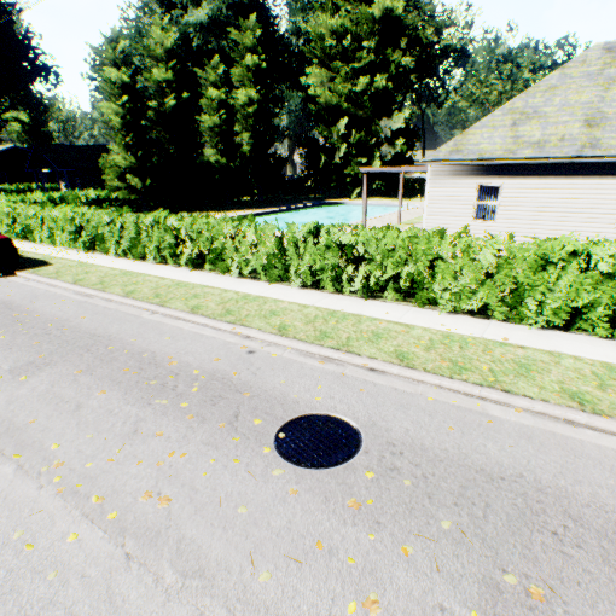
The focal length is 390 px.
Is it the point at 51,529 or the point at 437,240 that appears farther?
the point at 437,240

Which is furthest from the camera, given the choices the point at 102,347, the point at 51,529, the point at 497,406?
the point at 102,347

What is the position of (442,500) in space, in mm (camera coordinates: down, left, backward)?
(2031, -1418, -3876)

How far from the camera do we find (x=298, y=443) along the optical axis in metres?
4.82

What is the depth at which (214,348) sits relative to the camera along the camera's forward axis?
302 inches

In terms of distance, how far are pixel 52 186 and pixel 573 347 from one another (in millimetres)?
66686

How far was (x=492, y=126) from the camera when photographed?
16512 millimetres

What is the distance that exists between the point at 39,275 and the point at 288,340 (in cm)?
1027

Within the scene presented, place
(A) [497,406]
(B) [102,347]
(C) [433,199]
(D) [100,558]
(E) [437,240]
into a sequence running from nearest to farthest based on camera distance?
(D) [100,558], (A) [497,406], (B) [102,347], (E) [437,240], (C) [433,199]

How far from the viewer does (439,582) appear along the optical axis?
305cm

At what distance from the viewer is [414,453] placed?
4579 mm

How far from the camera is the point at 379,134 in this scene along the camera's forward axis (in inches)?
1626

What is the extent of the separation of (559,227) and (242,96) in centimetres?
3449

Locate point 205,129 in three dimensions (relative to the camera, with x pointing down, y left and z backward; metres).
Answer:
(-16.91, 9.72, -38.84)

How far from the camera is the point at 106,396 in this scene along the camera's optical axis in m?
6.04

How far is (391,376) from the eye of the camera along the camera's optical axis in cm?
642

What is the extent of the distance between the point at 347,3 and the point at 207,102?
55.3 feet

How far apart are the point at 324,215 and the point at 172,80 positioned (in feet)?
56.0

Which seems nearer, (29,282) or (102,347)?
(102,347)

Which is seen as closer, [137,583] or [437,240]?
[137,583]

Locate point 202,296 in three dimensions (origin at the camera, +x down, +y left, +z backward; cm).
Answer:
(-27, 284, -1057)

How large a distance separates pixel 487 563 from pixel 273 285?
910 cm

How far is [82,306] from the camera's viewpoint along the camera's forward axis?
10.4 meters
